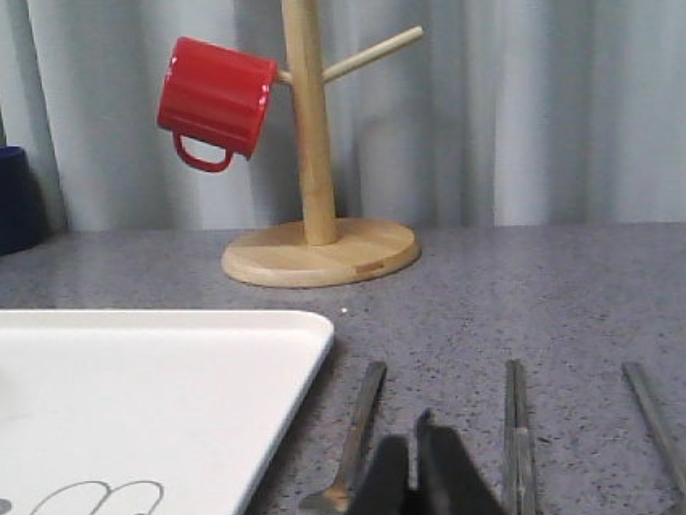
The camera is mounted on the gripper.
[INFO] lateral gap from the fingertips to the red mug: left 13.1 cm
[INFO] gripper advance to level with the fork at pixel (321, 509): 12.4 cm
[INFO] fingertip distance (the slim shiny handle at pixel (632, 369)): 29.9 cm
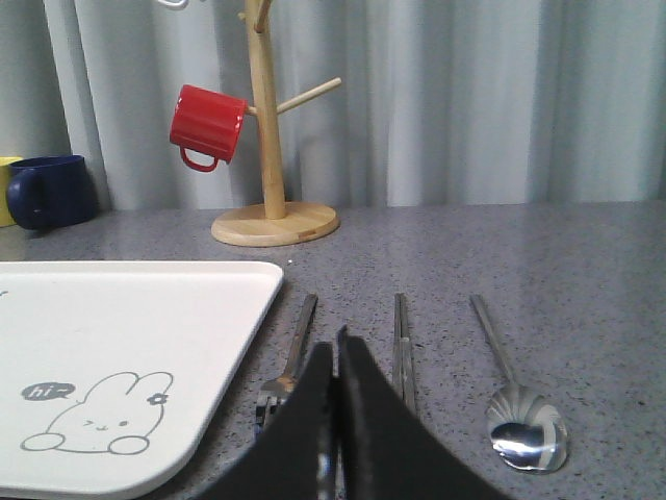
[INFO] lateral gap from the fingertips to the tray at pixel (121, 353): left 14.5 cm
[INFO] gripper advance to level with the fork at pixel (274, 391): 12.3 cm
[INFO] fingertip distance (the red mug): 44.8 cm
